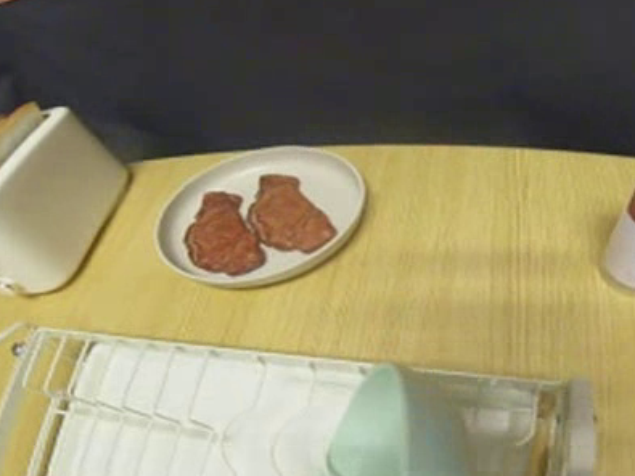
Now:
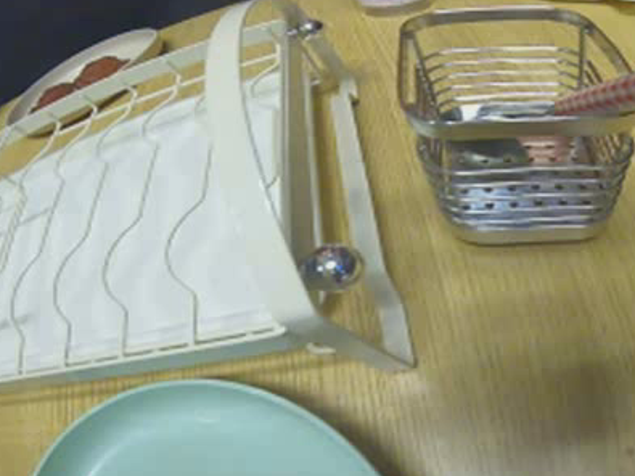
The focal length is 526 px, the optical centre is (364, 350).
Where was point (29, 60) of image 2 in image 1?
[191, 126]
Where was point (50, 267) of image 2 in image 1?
out of view
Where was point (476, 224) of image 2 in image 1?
out of view
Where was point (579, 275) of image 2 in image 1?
out of view
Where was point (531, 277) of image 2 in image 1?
out of view
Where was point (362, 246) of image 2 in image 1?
out of view
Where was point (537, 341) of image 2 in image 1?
out of view
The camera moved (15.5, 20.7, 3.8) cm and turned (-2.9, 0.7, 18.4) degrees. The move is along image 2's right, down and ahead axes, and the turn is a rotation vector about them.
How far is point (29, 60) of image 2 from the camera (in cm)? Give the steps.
Match in image 1: (191, 126)
Lens distortion: too large to triangulate
Depth ≈ 51.8 cm
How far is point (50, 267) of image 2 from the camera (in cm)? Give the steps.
Match in image 1: out of view, so can't triangulate
Depth ≈ 32.2 cm
